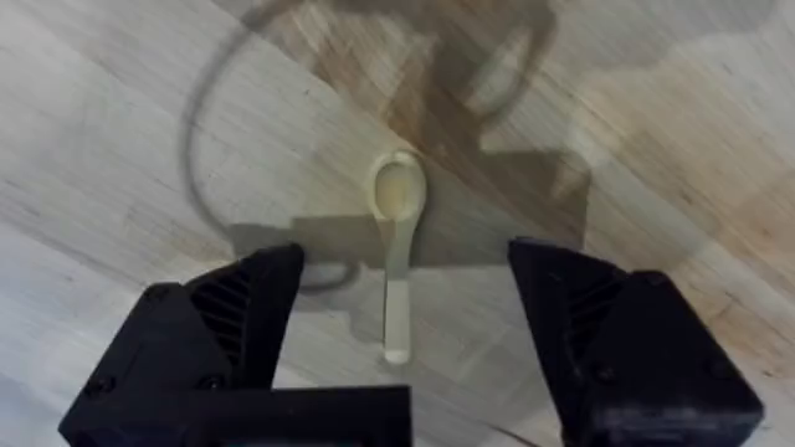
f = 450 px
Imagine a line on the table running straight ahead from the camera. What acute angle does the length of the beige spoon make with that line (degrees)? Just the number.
0
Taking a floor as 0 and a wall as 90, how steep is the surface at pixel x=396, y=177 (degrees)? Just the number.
11
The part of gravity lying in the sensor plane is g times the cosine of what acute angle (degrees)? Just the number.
64
